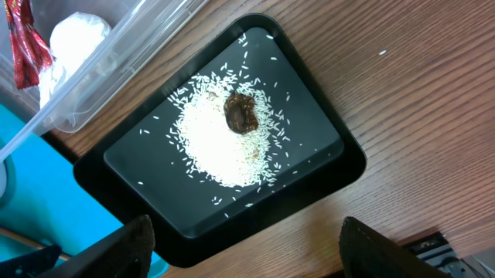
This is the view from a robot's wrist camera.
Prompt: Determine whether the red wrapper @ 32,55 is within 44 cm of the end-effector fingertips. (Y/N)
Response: Y

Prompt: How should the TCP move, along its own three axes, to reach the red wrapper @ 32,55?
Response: 20.1 cm to the left, 4.5 cm up, 17.1 cm forward

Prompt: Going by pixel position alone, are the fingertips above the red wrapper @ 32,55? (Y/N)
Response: N

